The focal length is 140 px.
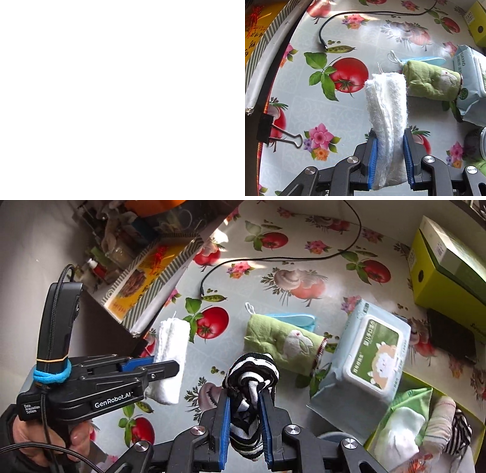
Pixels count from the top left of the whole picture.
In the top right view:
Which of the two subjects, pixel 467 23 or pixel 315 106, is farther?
pixel 467 23

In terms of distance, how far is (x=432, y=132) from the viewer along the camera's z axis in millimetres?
223

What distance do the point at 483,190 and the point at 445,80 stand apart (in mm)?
201

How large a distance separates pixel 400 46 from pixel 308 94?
20.2 centimetres

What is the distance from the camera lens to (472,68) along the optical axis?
0.211 m

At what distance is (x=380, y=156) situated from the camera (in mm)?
105

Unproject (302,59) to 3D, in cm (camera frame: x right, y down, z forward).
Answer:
(-12.1, -7.1, 24.0)

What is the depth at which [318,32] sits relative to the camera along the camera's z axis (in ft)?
0.848

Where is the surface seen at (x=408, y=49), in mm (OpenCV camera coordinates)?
(89, -102, 272)

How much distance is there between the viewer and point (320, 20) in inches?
10.34

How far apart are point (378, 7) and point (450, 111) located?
30.5 cm

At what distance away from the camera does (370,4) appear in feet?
1.010

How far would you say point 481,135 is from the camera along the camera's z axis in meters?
0.178

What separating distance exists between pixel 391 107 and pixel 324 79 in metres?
0.160

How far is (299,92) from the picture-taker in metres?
0.222

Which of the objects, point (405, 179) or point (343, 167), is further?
point (405, 179)

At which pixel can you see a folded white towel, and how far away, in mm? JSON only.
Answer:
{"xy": [386, 108], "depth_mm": 107}

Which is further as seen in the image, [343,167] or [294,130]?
[294,130]
